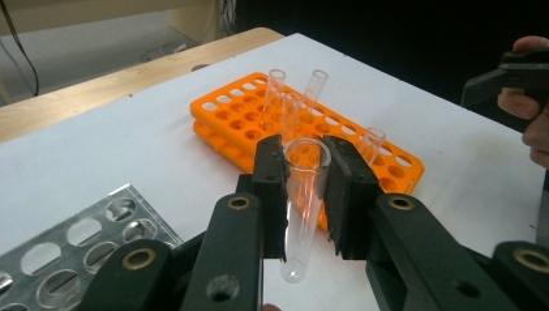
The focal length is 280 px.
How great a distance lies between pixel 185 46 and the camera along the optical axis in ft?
6.224

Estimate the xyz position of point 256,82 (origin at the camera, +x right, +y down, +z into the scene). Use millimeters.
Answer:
(-24, -94, 370)

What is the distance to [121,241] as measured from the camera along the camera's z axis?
172mm

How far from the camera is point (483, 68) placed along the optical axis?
90.6 centimetres

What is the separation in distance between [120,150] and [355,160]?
0.999 feet

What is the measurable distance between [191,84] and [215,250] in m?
0.413

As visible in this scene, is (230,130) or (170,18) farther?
(170,18)

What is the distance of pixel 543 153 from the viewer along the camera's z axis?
0.901ft

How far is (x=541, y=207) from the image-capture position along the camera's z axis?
1.120 ft

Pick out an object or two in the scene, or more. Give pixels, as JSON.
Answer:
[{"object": "clear tube", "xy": [304, 195]}]

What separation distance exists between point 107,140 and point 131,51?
1.735 m

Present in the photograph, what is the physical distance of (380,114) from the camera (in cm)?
44.1

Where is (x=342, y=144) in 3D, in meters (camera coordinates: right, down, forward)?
(0.024, -0.004, 0.102)

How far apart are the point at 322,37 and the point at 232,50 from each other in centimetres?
84.5

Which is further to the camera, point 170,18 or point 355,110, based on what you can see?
point 170,18

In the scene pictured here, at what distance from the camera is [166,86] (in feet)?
1.379

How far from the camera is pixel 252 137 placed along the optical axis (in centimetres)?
30.3

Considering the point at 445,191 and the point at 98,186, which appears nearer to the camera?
the point at 98,186
